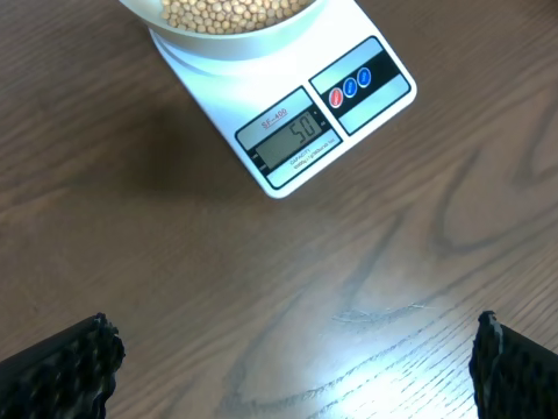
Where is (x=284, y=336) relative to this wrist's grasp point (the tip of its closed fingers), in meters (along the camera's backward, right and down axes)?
(-0.198, 0.000, 0.065)

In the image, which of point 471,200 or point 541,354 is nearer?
point 541,354

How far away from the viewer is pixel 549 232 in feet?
0.981

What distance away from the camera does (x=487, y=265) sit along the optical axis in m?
0.297

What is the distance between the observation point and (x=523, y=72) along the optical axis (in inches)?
12.45

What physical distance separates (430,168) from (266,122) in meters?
0.140

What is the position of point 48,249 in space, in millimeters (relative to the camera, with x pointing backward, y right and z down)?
(-305, -181, 32)

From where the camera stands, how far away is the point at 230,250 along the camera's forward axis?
0.302 m

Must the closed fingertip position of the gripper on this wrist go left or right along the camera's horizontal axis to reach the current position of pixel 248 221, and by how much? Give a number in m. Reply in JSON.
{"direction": "left", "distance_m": 0.028}

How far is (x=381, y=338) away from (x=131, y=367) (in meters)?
0.194

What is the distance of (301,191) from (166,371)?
0.571 ft

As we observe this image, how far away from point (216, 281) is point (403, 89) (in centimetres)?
21.5

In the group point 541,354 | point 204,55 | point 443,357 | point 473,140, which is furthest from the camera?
point 473,140

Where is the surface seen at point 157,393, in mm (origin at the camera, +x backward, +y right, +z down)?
(-290, -92, 140)

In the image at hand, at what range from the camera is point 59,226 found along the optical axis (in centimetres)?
30.7

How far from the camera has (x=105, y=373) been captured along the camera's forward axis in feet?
0.319

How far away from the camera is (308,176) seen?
0.968 ft

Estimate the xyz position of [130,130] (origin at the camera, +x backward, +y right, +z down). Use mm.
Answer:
(-316, -121, -64)

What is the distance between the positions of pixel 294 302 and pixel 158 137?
17.3 centimetres

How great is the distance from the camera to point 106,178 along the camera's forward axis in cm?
31.1

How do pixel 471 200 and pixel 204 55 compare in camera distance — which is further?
pixel 471 200

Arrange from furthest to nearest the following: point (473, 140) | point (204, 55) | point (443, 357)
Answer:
1. point (473, 140)
2. point (443, 357)
3. point (204, 55)

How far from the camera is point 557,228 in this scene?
299 millimetres

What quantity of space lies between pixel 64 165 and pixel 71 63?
88 millimetres

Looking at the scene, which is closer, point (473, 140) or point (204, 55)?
point (204, 55)

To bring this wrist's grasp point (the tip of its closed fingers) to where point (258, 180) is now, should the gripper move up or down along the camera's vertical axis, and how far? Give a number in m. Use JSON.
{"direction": "up", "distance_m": 0.056}

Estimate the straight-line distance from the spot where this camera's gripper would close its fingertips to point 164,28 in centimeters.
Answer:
19.4
